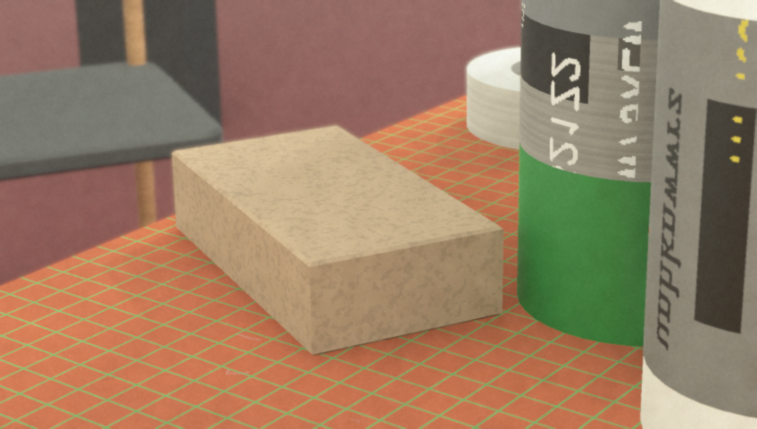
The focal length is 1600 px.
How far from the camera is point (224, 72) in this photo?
4170 mm

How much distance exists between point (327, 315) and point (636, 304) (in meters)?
0.071

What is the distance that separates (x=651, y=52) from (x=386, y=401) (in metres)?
0.094

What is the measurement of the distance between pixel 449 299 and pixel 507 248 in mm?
54

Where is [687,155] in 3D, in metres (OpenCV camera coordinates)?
(0.057, -0.011, 0.296)

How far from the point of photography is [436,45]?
4.412 m

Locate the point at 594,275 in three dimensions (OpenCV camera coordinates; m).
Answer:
(0.049, 0.014, 0.365)

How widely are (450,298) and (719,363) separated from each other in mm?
88

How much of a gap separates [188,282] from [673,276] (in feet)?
0.476

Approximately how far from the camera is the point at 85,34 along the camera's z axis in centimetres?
370.4

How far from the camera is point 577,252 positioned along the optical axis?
14.41 inches

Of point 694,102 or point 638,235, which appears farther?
point 638,235

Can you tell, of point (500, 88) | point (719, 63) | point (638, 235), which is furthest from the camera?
point (500, 88)

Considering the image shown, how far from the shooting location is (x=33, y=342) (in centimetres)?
37.4

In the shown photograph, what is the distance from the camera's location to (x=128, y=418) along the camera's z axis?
33.8 cm

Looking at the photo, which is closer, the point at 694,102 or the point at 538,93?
the point at 694,102

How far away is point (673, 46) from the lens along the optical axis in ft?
0.968

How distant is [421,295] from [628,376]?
0.171 feet

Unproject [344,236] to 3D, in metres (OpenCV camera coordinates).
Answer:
(-0.008, 0.005, 0.372)

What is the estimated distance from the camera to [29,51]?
4.410 metres

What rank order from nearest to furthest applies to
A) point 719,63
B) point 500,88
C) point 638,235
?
point 719,63, point 638,235, point 500,88

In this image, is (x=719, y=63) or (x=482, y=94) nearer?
(x=719, y=63)

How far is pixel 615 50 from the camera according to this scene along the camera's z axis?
0.345 m
